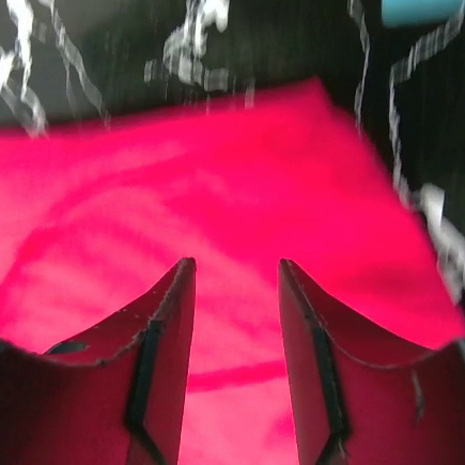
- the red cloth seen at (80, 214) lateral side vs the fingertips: Left.
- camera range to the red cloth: 22.6 cm.
